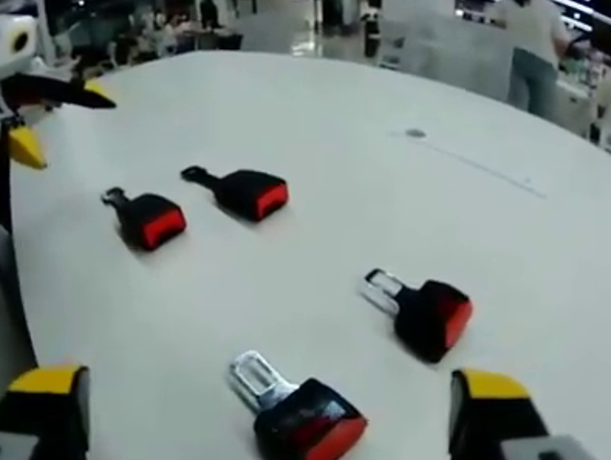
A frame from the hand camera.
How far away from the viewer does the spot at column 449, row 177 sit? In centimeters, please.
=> The spot at column 449, row 177 sits about 42.2 cm away.
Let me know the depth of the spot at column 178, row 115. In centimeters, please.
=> About 61.6 cm from the camera.
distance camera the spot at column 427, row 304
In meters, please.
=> Close to 0.212 m.
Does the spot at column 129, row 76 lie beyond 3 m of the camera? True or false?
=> False
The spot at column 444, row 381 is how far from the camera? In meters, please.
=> The spot at column 444, row 381 sits about 0.193 m away.
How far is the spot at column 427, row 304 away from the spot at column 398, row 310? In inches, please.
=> Best guess: 0.9 in.
